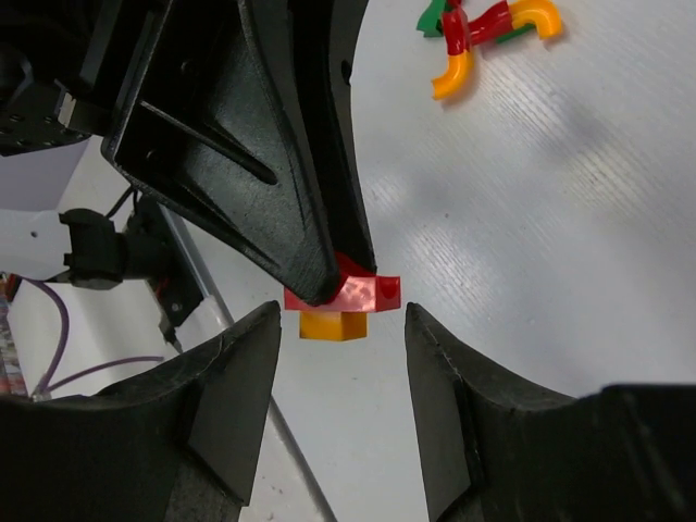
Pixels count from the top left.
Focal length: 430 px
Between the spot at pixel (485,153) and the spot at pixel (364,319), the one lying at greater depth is the spot at pixel (485,153).
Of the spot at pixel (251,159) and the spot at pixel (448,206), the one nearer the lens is the spot at pixel (251,159).
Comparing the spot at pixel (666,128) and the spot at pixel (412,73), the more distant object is the spot at pixel (412,73).
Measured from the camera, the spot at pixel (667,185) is 27.7 cm away.
